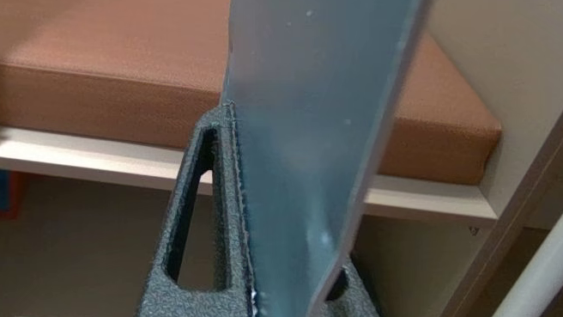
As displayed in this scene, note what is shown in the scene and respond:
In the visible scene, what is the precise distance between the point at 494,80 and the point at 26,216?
2.590ft

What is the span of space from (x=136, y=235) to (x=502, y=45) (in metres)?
0.653

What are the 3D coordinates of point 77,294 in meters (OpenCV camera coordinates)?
(-0.330, 0.221, 0.861)

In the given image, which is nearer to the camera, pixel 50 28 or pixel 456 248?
pixel 50 28

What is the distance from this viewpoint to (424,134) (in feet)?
2.236

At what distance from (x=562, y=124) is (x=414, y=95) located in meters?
0.155

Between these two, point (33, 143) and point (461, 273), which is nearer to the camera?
point (33, 143)

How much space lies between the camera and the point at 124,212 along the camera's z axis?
103.1cm

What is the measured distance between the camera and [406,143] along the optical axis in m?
0.686

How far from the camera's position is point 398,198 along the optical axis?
2.243ft

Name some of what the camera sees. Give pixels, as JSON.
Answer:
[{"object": "sign", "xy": [326, 94]}]

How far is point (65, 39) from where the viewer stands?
627 mm

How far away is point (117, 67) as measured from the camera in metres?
0.603

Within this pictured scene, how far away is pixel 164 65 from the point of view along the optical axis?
2.058 ft

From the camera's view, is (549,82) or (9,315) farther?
(9,315)

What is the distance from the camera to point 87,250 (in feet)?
3.074

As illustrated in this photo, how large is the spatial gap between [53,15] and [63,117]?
0.495ft

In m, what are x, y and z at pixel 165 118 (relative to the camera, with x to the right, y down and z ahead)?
(-0.135, -0.046, 0.629)
